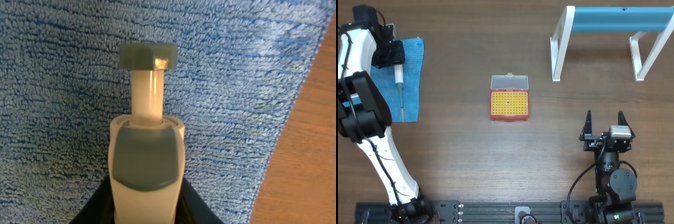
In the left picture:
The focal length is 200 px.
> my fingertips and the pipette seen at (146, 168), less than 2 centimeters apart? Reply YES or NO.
NO
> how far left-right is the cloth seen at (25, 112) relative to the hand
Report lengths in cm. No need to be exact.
left by 6
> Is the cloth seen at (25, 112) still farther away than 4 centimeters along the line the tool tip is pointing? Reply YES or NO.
NO
